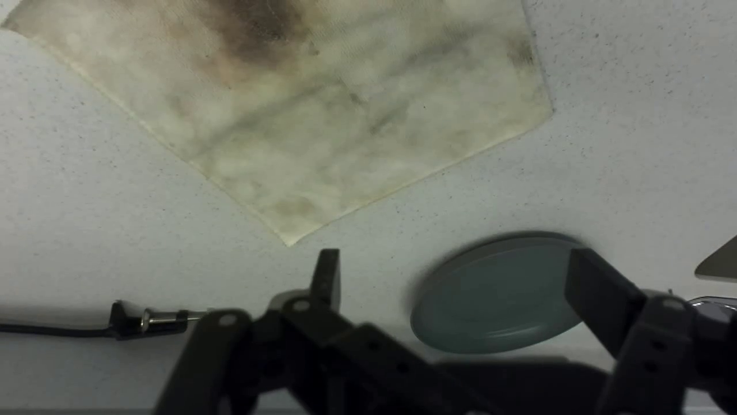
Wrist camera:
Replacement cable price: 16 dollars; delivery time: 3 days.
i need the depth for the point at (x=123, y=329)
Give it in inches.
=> Around 20.2 in
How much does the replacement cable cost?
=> 16 dollars
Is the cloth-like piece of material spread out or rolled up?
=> Spread out flat
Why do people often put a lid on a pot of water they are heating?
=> A lid traps heat and steam, so the water boils sooner.
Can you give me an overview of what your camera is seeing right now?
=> I'm looking at a pale, speckled surface with my dark gripper fingers along the bottom of the view. A stained, cream-coloured piece of cloth or similar flat material lies at the top, and a grey-green oval object sits between my fingers. At the left there is a black cable with a metal-and-black connector on its end.
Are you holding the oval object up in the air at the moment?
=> No, it is resting on the surface.
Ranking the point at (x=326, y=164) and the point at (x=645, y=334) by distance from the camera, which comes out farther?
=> The point at (x=326, y=164)
